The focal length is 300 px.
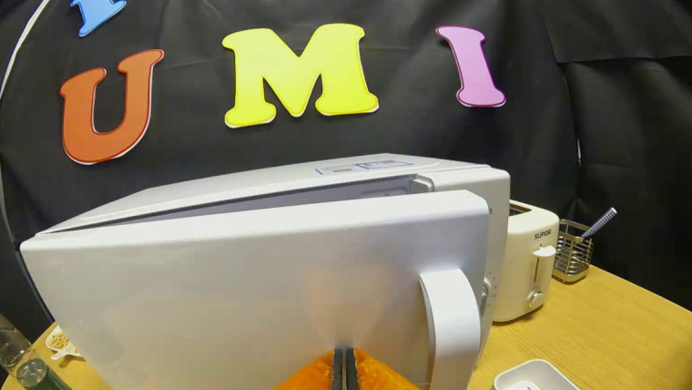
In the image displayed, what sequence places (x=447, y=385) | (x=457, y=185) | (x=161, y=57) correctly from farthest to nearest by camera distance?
(x=161, y=57) → (x=457, y=185) → (x=447, y=385)

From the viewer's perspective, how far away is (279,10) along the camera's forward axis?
0.57m

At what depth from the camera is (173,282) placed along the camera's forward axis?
11.1cm

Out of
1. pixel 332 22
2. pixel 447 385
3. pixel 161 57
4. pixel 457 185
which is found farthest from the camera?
pixel 332 22

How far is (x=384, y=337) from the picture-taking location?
129mm

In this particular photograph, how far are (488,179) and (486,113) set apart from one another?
0.63m

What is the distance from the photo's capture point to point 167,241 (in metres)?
0.11

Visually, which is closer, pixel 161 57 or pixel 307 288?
pixel 307 288

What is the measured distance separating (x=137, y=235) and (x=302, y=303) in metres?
0.09

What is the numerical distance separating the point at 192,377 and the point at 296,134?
0.56 metres

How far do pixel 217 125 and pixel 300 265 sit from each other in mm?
552

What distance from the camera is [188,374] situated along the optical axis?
0.12m

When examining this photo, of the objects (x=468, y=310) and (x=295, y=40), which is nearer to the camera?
(x=468, y=310)

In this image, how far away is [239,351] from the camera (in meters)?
0.12

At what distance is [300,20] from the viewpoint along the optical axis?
1.923ft

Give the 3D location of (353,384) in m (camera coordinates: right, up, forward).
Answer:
(0.003, -0.085, 0.093)

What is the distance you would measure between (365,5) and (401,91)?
0.31 metres

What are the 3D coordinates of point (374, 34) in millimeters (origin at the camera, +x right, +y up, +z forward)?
(70, 467, 634)

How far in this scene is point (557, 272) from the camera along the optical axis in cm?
37.8

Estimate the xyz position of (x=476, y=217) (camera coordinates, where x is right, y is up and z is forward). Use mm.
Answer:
(60, -11, 124)

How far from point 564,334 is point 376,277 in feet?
1.09

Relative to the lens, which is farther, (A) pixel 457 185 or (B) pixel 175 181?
(B) pixel 175 181

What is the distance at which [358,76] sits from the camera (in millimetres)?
635
